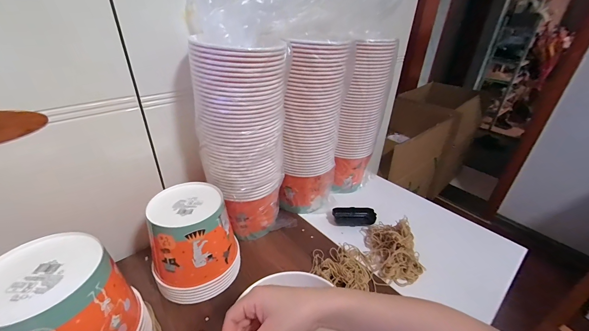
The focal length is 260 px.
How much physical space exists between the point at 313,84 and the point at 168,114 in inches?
11.71

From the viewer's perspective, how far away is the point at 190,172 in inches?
23.40

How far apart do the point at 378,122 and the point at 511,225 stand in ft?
6.783

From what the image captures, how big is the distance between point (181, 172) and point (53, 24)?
0.361m

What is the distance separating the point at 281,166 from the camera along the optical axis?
58.3 cm

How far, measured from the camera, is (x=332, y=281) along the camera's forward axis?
1.725 feet

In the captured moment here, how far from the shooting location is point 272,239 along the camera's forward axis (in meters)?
0.636

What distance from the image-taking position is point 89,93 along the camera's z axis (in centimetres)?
53.5

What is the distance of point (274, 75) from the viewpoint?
44.1 centimetres

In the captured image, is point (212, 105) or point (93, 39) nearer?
point (212, 105)

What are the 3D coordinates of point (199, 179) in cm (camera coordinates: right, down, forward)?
(-21.9, 3.1, 60.0)

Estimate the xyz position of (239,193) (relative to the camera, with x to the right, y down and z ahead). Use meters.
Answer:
(-0.110, 0.057, 0.525)

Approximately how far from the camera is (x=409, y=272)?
1.806ft

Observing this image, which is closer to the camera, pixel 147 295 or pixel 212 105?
pixel 212 105

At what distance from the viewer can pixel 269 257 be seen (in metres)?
0.590

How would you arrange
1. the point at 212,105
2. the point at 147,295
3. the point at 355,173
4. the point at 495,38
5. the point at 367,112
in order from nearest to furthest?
the point at 212,105 < the point at 147,295 < the point at 367,112 < the point at 355,173 < the point at 495,38

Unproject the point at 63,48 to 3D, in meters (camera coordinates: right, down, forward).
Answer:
(-0.453, -0.229, 0.511)

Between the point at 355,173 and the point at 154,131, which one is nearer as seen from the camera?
the point at 154,131

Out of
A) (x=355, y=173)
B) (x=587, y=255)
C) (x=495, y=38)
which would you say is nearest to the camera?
(x=355, y=173)

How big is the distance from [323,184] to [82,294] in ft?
1.653

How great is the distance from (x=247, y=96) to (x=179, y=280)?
1.124ft

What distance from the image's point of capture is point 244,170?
49.6 cm

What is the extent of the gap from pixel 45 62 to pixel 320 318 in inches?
25.77
